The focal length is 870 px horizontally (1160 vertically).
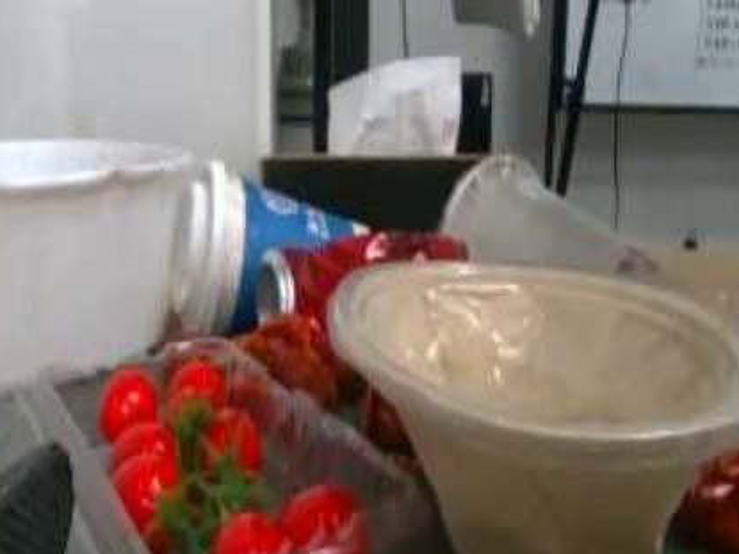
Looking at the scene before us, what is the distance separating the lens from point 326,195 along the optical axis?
2.353ft

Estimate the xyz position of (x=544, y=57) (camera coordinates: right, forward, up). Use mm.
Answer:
(549, 2756, 504)

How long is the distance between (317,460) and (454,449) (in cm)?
8.7

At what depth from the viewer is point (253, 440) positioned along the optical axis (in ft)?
1.09

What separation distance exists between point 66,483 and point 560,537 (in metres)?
0.17

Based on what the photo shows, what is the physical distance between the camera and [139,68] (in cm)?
76.8

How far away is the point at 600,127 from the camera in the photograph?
2.96m

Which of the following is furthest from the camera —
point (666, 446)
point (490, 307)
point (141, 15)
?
point (141, 15)

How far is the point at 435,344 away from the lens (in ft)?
1.24

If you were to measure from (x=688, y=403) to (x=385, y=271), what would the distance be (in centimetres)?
13.7

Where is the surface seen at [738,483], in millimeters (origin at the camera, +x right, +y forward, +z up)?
(134, 311, -57)

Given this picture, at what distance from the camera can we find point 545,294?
1.294ft

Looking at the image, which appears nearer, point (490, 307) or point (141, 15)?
point (490, 307)

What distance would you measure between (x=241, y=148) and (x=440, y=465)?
0.55 m

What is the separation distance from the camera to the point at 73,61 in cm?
79.0

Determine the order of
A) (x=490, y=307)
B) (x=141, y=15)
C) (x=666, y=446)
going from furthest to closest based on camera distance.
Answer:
(x=141, y=15), (x=490, y=307), (x=666, y=446)

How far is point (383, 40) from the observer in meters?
2.68

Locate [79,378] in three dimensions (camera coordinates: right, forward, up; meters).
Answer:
(-0.156, 0.463, -0.042)

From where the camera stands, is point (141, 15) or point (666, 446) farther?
point (141, 15)

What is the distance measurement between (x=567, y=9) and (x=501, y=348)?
7.611 ft

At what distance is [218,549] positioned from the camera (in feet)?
0.86

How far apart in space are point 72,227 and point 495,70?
7.902 ft
